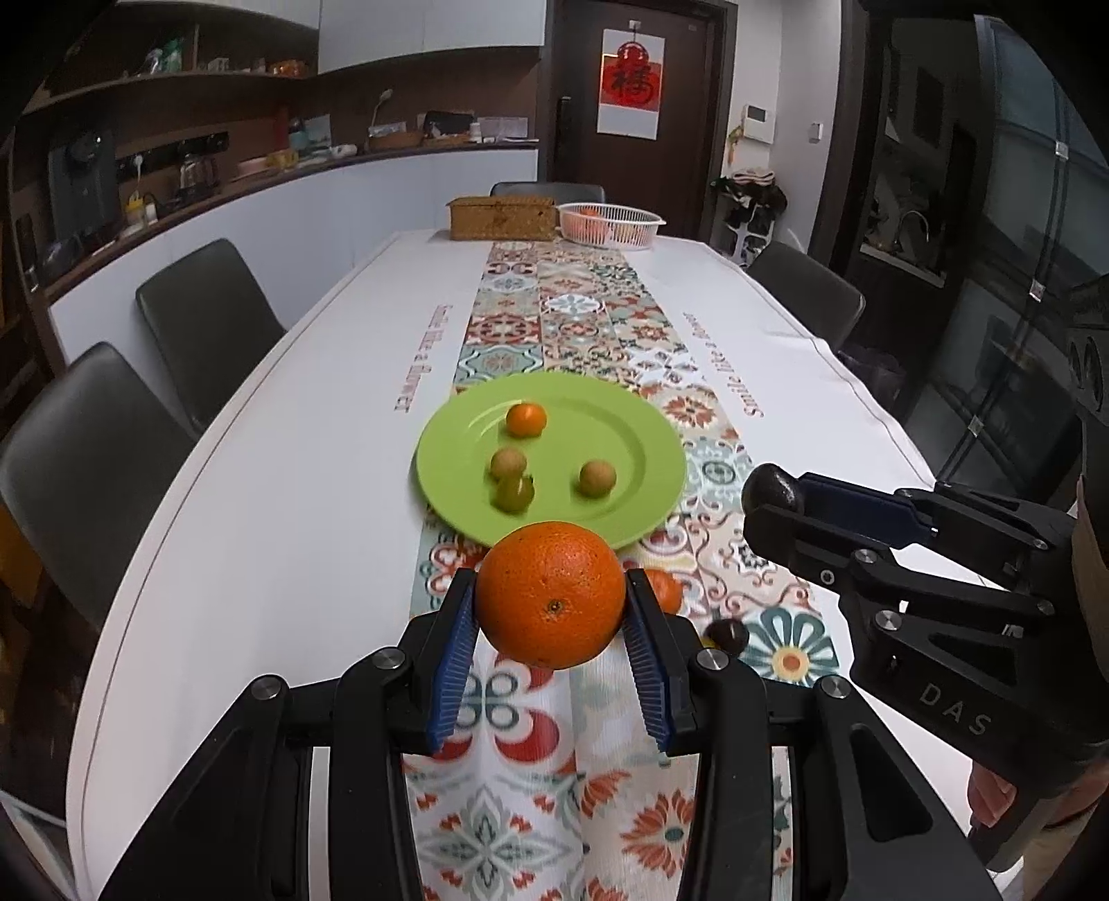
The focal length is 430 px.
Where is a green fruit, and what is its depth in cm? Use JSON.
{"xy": [513, 495], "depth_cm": 30.2}
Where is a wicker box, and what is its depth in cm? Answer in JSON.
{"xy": [510, 217], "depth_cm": 87.5}
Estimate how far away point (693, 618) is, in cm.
26.0
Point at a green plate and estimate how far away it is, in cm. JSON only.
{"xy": [595, 421], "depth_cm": 39.5}
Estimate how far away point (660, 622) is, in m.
0.094
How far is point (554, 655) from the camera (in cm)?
9.7
